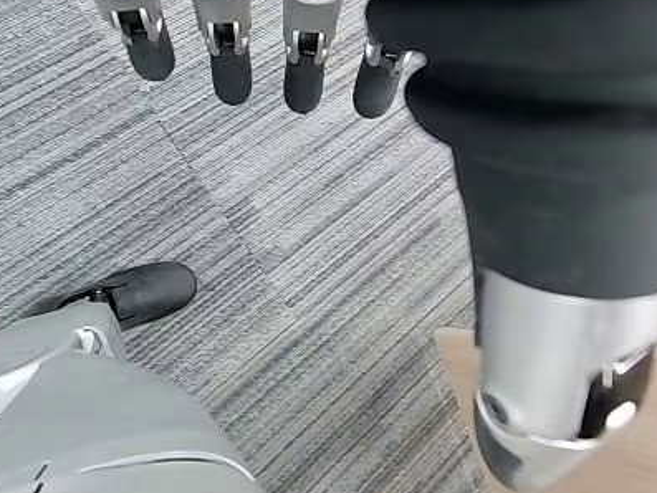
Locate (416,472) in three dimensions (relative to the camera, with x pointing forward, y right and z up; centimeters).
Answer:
(70.3, 11.1, -29.3)

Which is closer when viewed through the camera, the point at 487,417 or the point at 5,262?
the point at 487,417

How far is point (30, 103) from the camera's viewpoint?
535mm

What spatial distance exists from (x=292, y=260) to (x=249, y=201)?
9.3 centimetres

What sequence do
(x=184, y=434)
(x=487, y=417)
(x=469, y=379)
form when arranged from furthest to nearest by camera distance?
(x=469, y=379)
(x=184, y=434)
(x=487, y=417)

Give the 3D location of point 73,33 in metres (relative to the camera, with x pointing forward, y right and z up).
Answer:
(0.560, -0.292, 0.245)

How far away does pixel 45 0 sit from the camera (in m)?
0.549

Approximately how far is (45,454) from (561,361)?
0.160 m

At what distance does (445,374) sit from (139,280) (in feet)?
1.388

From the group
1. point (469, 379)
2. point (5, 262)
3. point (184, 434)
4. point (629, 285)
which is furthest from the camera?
point (469, 379)

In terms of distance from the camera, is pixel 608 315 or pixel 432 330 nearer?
pixel 608 315

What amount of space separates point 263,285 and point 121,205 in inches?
7.68

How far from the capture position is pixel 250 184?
0.641 metres

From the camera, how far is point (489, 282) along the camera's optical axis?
75 mm

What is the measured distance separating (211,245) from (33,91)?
26.2 centimetres

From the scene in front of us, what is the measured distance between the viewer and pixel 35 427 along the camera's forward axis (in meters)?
0.190

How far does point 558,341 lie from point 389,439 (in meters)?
0.663

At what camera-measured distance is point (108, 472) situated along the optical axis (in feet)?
0.470

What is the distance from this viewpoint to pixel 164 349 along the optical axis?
0.578 meters

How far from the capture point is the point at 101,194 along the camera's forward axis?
562mm

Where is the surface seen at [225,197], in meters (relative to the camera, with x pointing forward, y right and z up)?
(0.626, -0.126, 0.060)

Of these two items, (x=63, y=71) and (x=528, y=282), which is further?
(x=63, y=71)

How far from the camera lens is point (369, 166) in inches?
28.25
